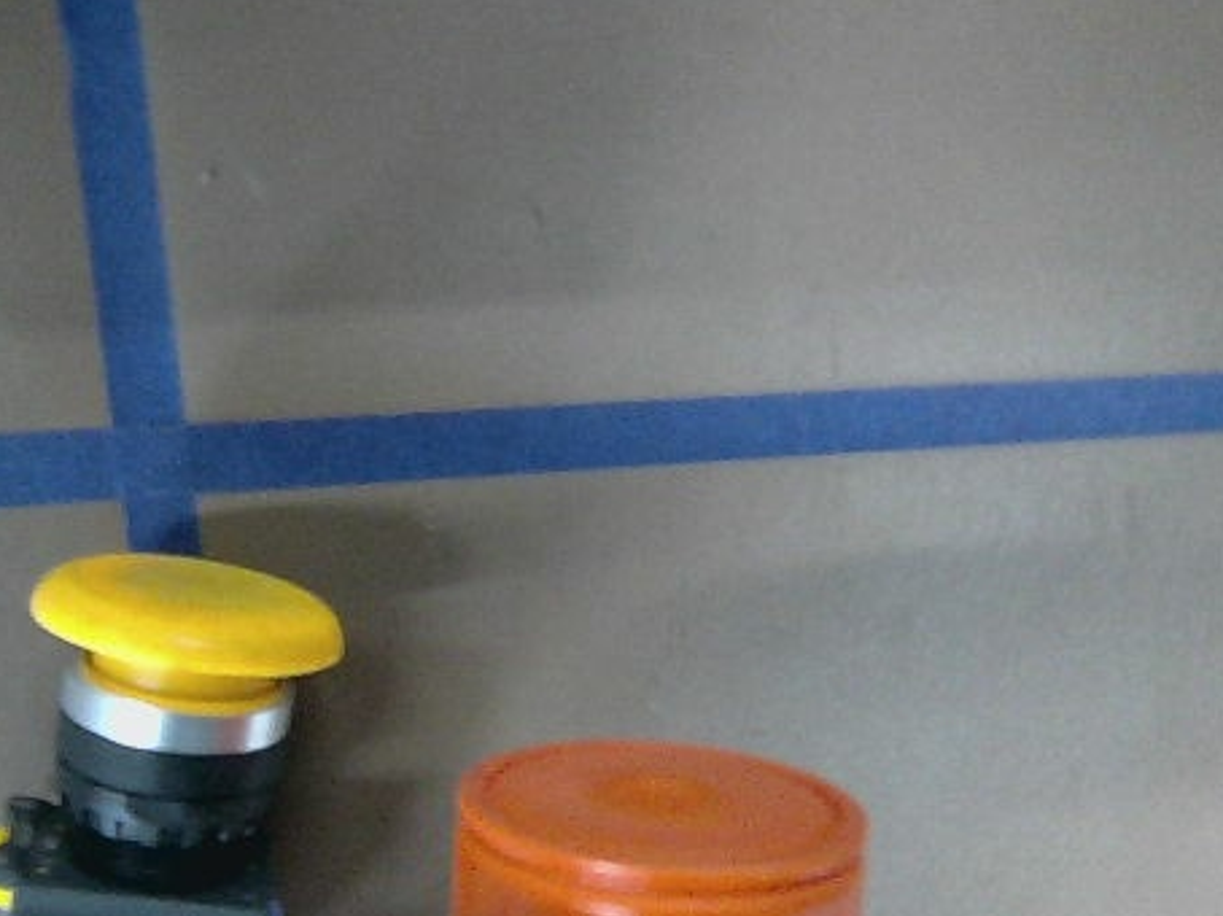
Operator: Which of the yellow-capped button at (173, 629) and the orange cylinder is at the greater distance from the camera? Use a full sentence.
Robot: Ranking the yellow-capped button at (173, 629) and the orange cylinder by depth, the farther comes out as the yellow-capped button.
Operator: how long is the yellow-capped button at (173, 629) actually, not in the image
Use a full sentence.
Robot: Measured along its longest side, the yellow-capped button at (173, 629) is about 3.6cm.
